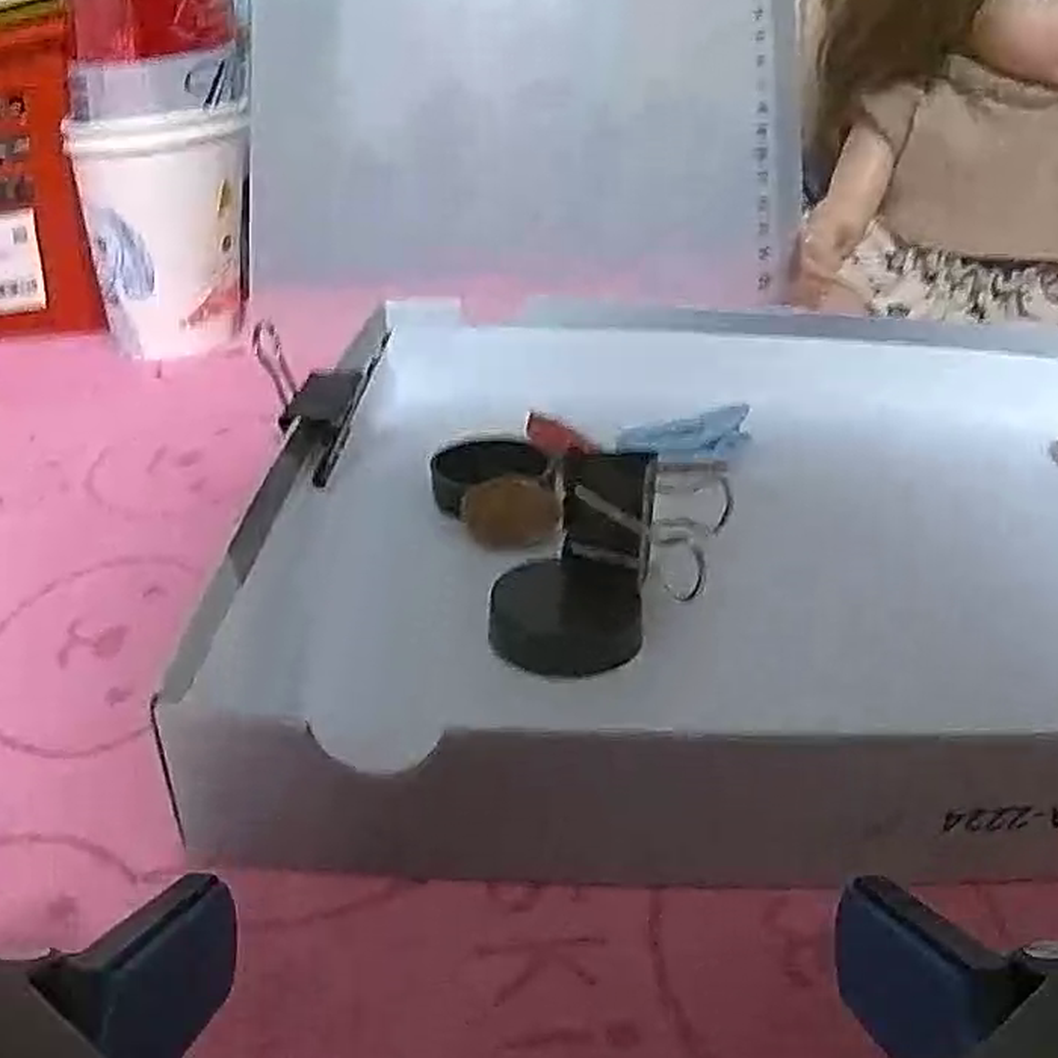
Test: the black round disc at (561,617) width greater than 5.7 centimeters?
No
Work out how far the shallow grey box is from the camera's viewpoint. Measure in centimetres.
24.1 centimeters
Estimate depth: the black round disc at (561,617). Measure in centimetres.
23.9 centimeters
